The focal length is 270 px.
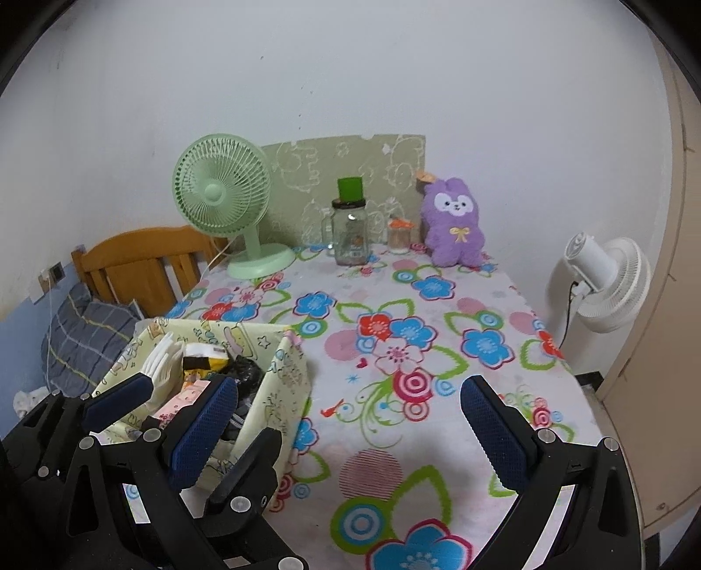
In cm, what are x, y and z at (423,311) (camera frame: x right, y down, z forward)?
(12.1, 1.7, 42.1)

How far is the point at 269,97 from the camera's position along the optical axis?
0.51 metres

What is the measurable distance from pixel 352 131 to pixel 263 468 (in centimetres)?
65.8

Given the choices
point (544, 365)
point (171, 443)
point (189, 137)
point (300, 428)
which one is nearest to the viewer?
point (171, 443)

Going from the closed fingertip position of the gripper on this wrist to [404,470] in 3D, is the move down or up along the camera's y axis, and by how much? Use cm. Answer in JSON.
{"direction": "down", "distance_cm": 12.0}

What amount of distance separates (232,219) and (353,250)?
0.25 meters

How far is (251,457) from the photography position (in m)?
0.08

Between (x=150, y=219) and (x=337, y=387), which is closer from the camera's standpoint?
(x=337, y=387)

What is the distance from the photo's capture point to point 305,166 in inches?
23.87

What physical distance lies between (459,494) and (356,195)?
514 millimetres

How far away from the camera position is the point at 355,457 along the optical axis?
0.23 metres

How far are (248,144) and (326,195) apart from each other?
0.892ft

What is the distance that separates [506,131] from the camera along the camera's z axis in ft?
1.61

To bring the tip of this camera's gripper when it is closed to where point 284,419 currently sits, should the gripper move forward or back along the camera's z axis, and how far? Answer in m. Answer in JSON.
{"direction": "forward", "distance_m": 0.081}

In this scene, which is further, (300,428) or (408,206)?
(408,206)

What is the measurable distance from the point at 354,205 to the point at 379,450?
1.431 ft

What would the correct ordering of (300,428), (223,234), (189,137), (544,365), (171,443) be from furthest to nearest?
1. (189,137)
2. (223,234)
3. (544,365)
4. (300,428)
5. (171,443)

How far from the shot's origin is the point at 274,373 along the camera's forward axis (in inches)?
8.06

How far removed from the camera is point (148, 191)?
644 mm

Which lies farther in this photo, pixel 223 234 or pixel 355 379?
pixel 223 234

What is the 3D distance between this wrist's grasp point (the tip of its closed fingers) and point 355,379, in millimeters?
195

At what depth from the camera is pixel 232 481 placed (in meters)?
0.07

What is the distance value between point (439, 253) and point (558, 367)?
33.8 cm

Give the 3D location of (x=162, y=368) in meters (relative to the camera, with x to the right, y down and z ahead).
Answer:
(-0.177, 0.065, 0.208)

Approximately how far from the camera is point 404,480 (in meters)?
0.20

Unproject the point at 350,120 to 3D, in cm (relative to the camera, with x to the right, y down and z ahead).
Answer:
(0.6, -42.4, 53.5)

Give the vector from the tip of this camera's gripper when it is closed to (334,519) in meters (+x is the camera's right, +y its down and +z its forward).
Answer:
(-0.013, 0.150, 0.044)
